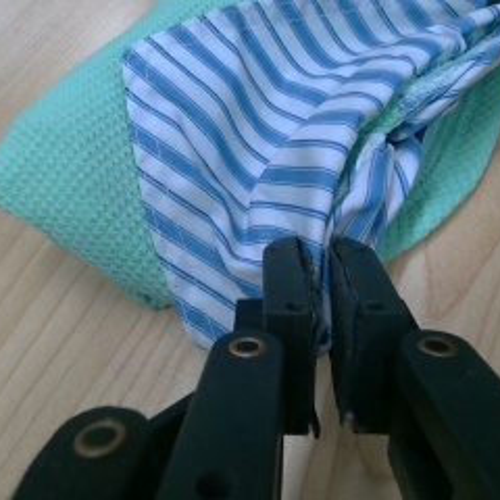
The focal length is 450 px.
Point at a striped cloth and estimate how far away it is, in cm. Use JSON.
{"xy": [290, 92], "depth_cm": 12.7}
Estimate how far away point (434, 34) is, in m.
0.116
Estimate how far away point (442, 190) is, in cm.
13.0
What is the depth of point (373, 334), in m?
0.073
